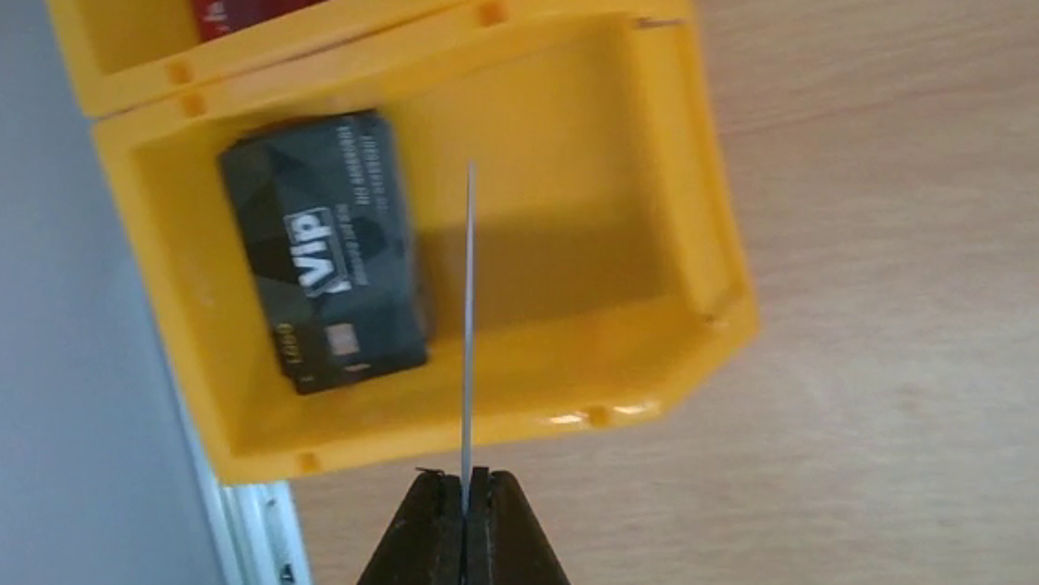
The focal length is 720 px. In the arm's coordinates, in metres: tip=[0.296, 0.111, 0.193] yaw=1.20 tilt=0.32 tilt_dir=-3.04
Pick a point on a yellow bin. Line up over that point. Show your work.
Yellow bin: pixel (561, 83)
Where the gripper would land: (539, 264)
Offset right in the picture ~ 0.006 m
Offset up in the picture ~ 0.067 m
Picture right, in the arm's axes = (cos(yaw), sin(yaw)) = (cos(1.20), sin(1.20)) = (0.362, 0.932)
Picture up, in the arm's axes = (-sin(yaw), cos(yaw)) = (-0.932, 0.362)
Move = offset right * picture right + offset up * picture up = 0.006 * (0.362, 0.932) + 0.067 * (-0.932, 0.362) = (-0.060, 0.030) m
New position = tip + move = (0.296, 0.111) + (-0.060, 0.030) = (0.236, 0.141) m
Length of the move = sqrt((-0.060)**2 + 0.030**2) = 0.067 m
Lined up already (within 0.02 m)? 0.067 >= 0.02, so no
